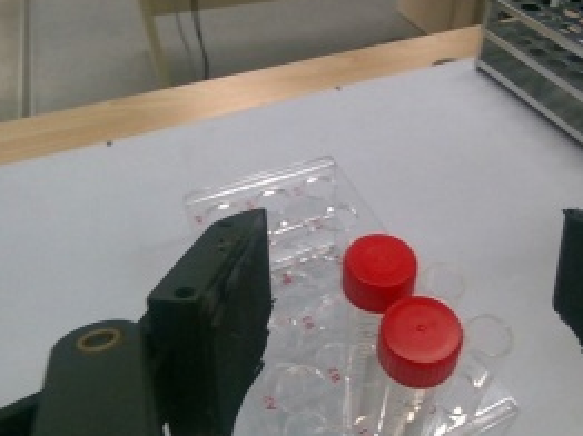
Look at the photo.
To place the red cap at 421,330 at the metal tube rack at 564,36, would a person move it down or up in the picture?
up
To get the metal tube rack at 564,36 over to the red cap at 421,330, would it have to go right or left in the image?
left
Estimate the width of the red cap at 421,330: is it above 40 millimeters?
no
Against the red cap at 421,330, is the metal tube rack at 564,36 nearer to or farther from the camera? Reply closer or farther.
farther
